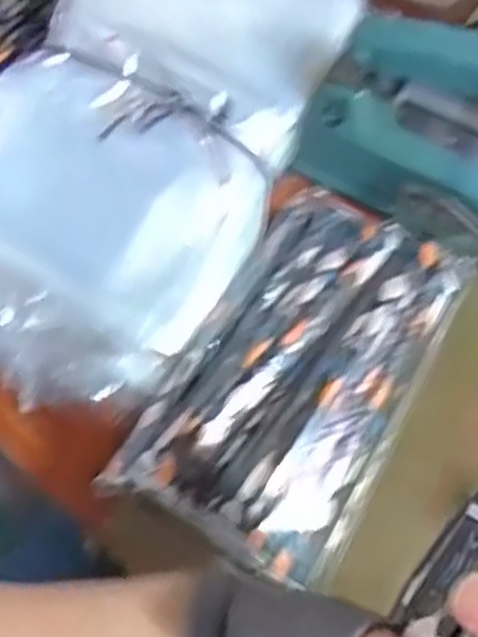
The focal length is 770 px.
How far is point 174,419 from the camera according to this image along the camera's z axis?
471 mm

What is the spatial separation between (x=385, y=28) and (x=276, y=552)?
33.5cm

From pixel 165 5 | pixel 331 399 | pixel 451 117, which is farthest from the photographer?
pixel 165 5

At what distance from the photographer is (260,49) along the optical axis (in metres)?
0.602

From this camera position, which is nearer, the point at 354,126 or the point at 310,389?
the point at 310,389

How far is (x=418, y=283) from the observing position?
20.08 inches

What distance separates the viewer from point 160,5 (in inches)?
23.07

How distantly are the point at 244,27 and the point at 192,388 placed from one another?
0.289 meters

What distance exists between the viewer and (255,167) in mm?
541

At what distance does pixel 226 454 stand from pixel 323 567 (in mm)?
91

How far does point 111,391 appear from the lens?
0.520 m

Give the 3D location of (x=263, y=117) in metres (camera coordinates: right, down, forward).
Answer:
(0.016, -0.138, 0.542)

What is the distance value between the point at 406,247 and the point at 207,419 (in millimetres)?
178

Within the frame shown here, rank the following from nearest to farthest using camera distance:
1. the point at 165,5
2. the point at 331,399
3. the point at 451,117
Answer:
the point at 331,399 → the point at 451,117 → the point at 165,5

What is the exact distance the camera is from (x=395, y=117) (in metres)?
0.530

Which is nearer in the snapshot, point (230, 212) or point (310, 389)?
point (310, 389)

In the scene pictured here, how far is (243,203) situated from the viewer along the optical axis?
531 millimetres

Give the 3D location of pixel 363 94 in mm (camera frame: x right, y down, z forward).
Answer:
(83, -149, 530)

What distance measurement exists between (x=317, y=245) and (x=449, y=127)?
117 mm

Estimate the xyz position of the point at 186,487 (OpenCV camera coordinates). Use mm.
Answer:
(-31, 100, 446)

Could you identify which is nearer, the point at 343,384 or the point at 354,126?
the point at 343,384

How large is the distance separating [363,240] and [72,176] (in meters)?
0.199

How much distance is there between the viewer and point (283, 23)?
1.956ft
